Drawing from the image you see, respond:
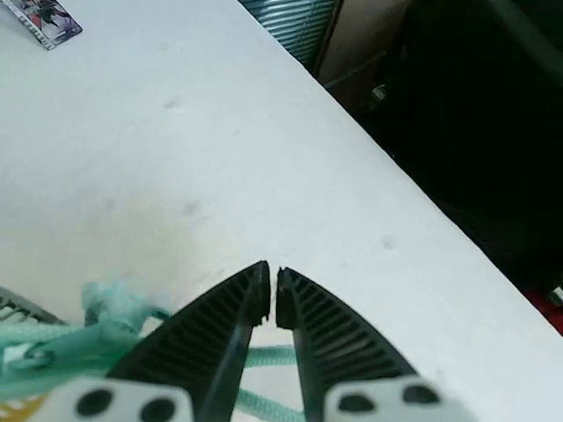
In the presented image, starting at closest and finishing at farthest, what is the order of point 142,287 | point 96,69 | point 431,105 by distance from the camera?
point 142,287
point 96,69
point 431,105

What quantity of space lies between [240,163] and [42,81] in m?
0.195

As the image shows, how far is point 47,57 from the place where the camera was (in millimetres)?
381

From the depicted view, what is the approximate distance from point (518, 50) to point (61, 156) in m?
0.486

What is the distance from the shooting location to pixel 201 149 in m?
0.391

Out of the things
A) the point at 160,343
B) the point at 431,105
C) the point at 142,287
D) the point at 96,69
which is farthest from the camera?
the point at 431,105

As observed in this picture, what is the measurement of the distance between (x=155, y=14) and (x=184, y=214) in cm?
26.1

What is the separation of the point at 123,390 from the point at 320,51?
47.76 inches

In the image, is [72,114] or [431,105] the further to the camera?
[431,105]

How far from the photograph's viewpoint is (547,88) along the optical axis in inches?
17.74

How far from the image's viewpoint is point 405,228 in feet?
1.392

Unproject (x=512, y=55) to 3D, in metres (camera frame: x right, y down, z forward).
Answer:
(0.258, -0.181, 0.463)

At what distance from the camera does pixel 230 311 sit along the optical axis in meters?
0.108

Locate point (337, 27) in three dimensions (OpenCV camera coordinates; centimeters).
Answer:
(13.4, -52.2, 113.1)

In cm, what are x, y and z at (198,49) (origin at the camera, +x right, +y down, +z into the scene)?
(-10.5, -18.4, 45.3)

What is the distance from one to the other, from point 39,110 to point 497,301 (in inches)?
18.89

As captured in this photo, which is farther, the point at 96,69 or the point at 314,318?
the point at 96,69

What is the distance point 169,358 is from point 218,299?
0.027 meters

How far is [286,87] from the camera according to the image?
0.472 m

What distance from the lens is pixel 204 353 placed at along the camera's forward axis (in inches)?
3.58

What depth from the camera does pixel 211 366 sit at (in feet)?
0.287

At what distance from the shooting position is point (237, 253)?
1.144 ft

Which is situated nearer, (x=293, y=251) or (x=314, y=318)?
(x=314, y=318)
